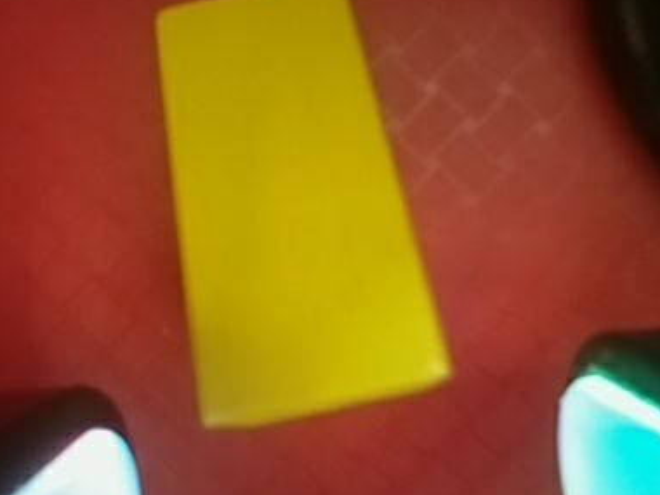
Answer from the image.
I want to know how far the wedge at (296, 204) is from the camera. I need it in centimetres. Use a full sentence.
The wedge at (296, 204) has a depth from the camera of 7.5 centimetres.
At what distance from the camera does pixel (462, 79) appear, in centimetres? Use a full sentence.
From where the picture was taken, pixel (462, 79) is about 9.2 centimetres away.
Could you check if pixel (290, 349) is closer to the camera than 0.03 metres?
nope
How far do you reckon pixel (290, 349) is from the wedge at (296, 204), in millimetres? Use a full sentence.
Taking depth into account, pixel (290, 349) and the wedge at (296, 204) are 19 millimetres apart.
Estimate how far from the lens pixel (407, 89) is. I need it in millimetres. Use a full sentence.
The depth of pixel (407, 89) is 92 millimetres.
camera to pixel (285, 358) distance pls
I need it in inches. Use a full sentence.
From the viewpoint of this photo, pixel (285, 358) is 2.7 inches away.
